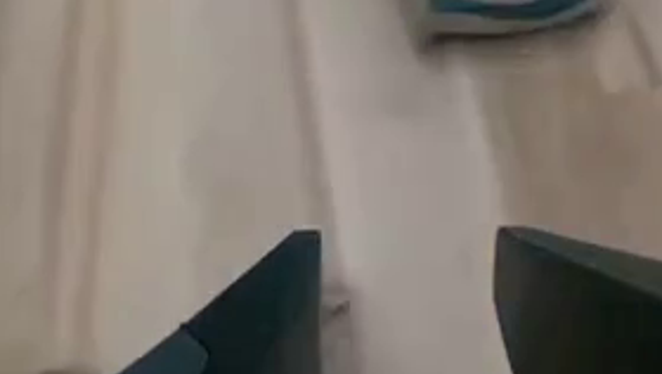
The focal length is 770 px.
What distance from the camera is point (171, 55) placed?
25.1cm

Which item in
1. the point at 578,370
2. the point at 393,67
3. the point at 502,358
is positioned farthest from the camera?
the point at 393,67

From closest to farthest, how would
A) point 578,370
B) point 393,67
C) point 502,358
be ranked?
point 578,370
point 502,358
point 393,67

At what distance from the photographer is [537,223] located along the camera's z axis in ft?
0.719

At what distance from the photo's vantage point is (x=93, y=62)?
253 mm

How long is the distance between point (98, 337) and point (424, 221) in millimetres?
99

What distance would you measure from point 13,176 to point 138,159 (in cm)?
4.1

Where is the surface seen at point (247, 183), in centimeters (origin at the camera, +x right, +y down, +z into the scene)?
(-2.5, -0.1, 23.3)

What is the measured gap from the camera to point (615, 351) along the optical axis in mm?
73

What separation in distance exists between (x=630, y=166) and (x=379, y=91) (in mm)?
77

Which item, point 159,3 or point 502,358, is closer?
point 502,358

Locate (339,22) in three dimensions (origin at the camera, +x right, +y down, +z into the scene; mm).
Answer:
(3, -54, 248)

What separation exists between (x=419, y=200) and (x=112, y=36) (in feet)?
0.386

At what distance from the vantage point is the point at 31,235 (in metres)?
0.234

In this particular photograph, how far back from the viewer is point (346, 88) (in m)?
0.240

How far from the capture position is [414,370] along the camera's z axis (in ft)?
0.687

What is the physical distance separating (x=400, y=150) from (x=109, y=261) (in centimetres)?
9.2

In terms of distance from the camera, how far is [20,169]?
0.242m

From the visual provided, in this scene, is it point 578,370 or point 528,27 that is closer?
point 578,370

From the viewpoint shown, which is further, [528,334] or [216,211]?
[216,211]

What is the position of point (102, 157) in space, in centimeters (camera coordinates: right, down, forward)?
(-7.2, -1.0, 24.1)

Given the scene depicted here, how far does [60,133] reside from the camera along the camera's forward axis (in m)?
0.245

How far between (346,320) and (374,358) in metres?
0.013
